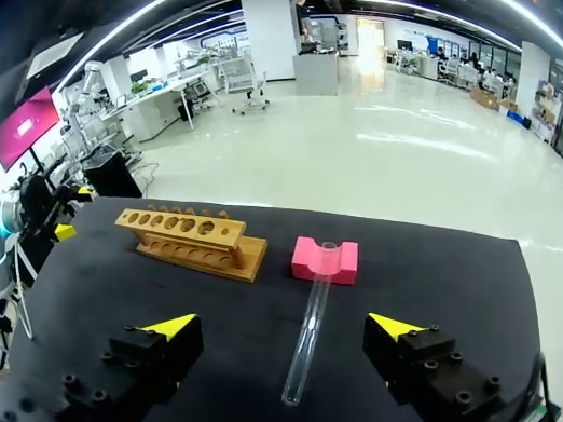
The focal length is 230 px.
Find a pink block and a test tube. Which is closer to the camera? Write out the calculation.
Pink block: at (341, 267), depth ≈ 26.3 cm
Test tube: at (298, 372), depth ≈ 22.2 cm
Depths: 22.2 < 26.3
Answer: test tube
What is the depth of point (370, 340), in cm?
9.8
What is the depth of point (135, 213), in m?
0.303
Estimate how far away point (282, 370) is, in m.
0.225
